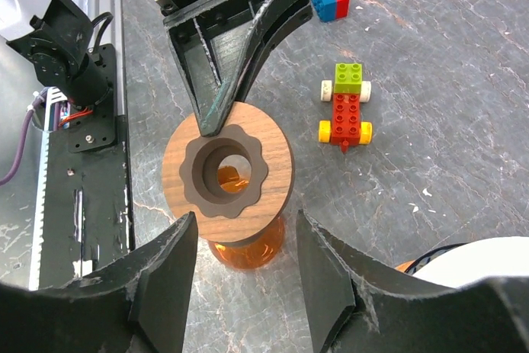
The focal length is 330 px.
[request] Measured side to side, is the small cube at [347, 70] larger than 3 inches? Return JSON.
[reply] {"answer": false}
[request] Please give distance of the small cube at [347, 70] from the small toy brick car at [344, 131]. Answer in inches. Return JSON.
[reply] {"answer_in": 3.1}
